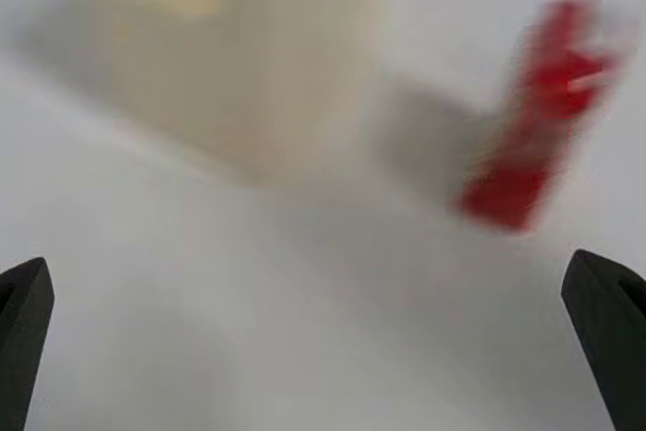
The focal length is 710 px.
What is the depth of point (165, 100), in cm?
30.7
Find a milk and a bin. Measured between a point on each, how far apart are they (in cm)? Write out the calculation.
Milk: pixel (542, 111), depth ≈ 24.9 cm
Bin: pixel (220, 40), depth ≈ 25.2 cm
Gap across the image ≈ 11.7 cm
Depth gap = 25.2 - 24.9 = 0.3 cm
Straight-line distance = sqrt(gap across the image^2 + depth gap^2) = sqrt(11.7^2 + 0.3^2) = 11.7 cm
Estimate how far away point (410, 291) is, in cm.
30.5
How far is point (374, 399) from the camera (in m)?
0.284
